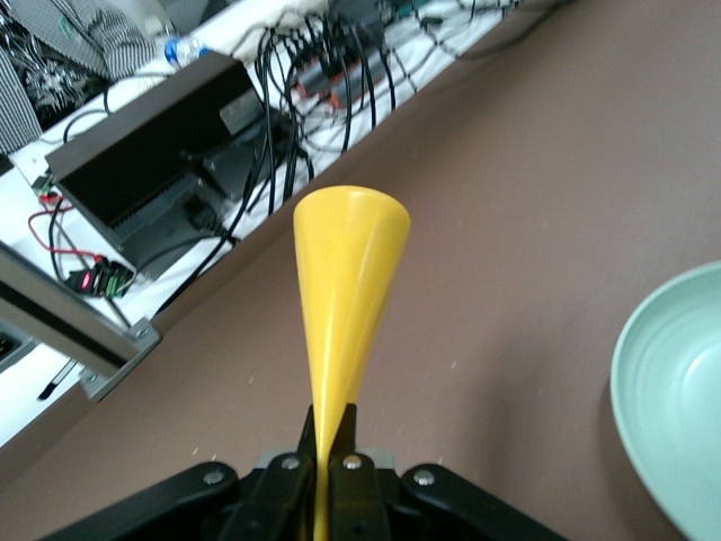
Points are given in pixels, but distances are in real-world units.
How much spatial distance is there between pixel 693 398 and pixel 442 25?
0.608 meters

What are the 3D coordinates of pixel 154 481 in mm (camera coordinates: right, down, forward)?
(-164, 165, 340)

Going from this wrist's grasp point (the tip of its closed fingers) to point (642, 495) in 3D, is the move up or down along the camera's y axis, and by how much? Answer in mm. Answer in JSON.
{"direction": "down", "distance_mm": 64}

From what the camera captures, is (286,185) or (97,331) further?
(286,185)

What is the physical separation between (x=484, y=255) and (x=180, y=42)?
77.9 centimetres

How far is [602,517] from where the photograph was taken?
23.9cm

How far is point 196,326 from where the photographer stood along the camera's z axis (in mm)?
429

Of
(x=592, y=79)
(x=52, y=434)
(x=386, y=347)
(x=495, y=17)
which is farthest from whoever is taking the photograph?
(x=495, y=17)

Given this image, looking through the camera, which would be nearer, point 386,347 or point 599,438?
point 599,438

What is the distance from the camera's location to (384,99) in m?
0.577

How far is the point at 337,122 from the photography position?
22.78 inches

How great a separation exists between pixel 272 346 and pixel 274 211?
0.595ft

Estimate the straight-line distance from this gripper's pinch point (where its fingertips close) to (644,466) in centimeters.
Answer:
17.8

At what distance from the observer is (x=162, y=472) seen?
343mm

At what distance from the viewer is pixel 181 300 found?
45.8 centimetres

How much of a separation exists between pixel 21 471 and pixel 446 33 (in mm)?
727

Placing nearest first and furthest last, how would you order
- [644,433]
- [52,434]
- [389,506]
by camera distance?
1. [389,506]
2. [644,433]
3. [52,434]

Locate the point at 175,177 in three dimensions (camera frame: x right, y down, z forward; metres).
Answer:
(-0.214, -0.108, 0.494)

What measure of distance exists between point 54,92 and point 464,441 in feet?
5.118

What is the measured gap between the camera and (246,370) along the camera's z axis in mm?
379

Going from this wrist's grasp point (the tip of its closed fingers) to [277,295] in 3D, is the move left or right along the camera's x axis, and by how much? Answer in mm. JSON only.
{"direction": "left", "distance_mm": 72}

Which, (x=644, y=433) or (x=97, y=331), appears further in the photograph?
(x=97, y=331)

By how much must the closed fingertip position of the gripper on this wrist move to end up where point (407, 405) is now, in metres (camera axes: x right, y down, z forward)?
(0.043, 0.036, 0.151)

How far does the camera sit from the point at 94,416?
1.310ft

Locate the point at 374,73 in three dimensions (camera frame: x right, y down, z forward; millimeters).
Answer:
(16, -277, 606)

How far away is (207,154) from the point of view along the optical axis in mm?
503

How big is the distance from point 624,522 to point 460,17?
2.200 feet
